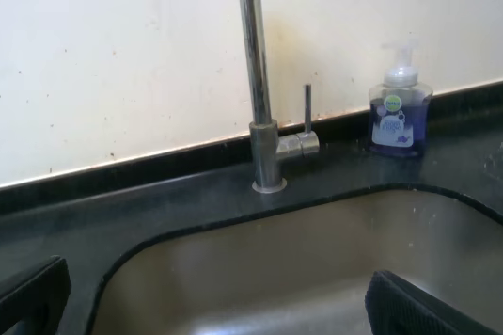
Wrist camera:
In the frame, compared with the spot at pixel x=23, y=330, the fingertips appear higher.
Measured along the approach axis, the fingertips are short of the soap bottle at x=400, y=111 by 36.0 cm.
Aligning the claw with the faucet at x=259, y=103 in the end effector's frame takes 4.4 cm right and 2.9 cm down.
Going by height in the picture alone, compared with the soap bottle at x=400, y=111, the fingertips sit lower.
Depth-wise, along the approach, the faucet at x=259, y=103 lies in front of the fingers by 30.4 cm.
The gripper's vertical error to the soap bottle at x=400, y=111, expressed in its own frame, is 5.4 cm down.
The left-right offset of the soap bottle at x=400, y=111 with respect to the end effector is 25.2 cm right.
